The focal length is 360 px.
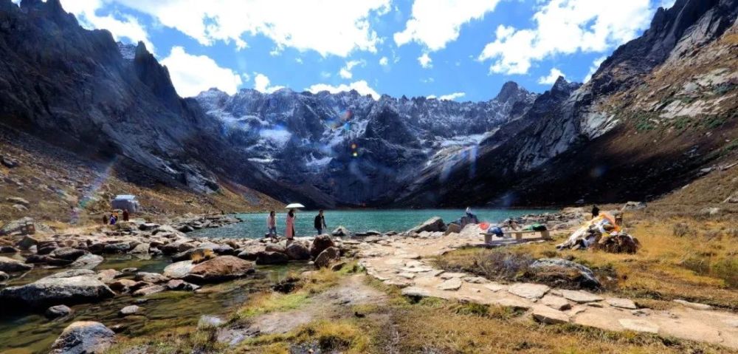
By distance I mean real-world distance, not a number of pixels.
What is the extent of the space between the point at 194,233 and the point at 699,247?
4877 cm

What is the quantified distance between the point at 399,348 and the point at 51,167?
8029 cm

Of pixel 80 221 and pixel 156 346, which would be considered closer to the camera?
pixel 156 346

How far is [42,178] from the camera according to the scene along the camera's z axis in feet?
164

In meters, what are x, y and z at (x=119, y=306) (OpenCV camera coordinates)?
(-8.63, 4.46, 12.35)

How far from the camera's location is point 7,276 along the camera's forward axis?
16250mm

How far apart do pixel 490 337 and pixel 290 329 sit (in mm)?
4527

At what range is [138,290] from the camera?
14.2 metres

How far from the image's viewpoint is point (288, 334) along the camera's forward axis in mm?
8008

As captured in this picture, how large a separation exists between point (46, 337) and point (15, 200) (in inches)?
1453

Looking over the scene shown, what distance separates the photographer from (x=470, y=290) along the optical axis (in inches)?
408

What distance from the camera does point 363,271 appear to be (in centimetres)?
1416

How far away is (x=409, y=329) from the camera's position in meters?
7.71

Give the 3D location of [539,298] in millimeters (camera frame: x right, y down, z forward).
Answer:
(4343, 3090, 9133)

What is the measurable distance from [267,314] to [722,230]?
75.0 feet

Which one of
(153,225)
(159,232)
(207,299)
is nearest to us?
(207,299)

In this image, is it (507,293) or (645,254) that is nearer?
(507,293)

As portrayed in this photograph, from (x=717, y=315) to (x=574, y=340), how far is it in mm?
3796

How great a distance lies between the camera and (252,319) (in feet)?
31.2

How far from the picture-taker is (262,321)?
30.4ft

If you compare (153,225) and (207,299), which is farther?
(153,225)

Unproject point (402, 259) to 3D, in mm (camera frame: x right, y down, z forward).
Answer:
(1556, 3797, 16578)

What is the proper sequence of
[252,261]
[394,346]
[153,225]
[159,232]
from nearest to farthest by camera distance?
[394,346] → [252,261] → [159,232] → [153,225]
